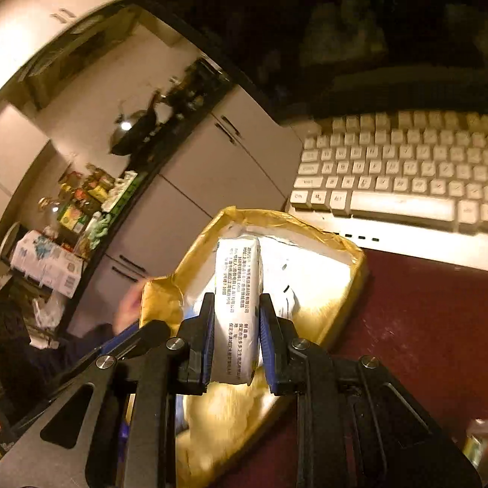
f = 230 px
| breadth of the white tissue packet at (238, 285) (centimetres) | 2.1 |
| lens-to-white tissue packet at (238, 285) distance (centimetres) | 11.3 |
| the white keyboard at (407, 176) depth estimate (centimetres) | 16.2 |
